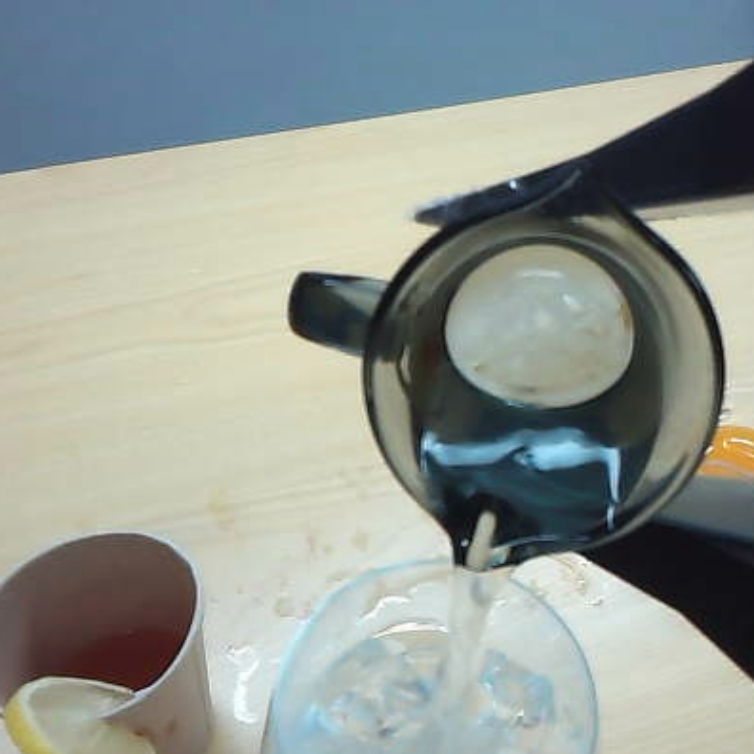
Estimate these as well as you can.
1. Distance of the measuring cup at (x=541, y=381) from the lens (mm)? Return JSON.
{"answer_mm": 160}
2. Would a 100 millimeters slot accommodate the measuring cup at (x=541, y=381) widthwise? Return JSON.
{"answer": true}
